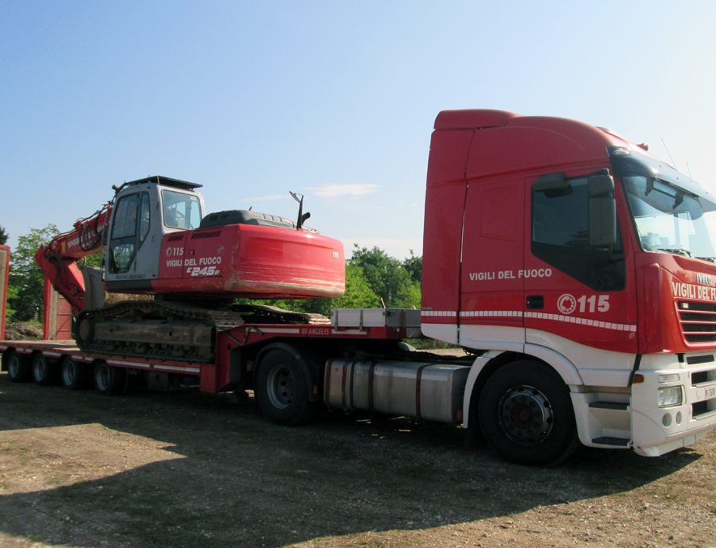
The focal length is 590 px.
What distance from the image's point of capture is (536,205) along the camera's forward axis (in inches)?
261

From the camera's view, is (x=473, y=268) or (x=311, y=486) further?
(x=473, y=268)

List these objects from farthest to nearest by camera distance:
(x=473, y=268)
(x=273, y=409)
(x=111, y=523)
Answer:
(x=273, y=409) → (x=473, y=268) → (x=111, y=523)

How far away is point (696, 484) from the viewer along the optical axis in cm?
602

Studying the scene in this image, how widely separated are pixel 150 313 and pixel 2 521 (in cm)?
708

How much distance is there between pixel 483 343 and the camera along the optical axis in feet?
22.7

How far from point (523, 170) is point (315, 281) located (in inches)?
200

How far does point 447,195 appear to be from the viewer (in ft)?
24.3

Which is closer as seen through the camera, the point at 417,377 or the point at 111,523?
the point at 111,523

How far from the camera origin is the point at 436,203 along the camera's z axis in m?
7.50

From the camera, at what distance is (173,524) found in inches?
194

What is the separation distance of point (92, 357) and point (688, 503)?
11531 millimetres

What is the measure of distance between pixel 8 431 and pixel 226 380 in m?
3.20

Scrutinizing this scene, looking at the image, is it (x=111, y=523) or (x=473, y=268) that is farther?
(x=473, y=268)

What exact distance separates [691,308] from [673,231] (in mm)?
872

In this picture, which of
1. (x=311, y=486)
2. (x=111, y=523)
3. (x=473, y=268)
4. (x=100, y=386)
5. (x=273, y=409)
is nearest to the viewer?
(x=111, y=523)

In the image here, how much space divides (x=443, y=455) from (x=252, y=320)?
534 cm

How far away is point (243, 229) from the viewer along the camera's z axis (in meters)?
9.87

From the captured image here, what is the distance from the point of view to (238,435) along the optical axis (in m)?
8.45

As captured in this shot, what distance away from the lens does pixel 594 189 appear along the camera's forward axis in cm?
584

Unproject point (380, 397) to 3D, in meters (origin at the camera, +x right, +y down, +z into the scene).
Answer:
(0.31, 1.69, 8.10)

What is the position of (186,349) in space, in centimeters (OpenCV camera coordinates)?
(-312, 137, 1085)

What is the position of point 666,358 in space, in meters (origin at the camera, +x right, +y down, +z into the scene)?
(3.12, 0.86, 5.89)
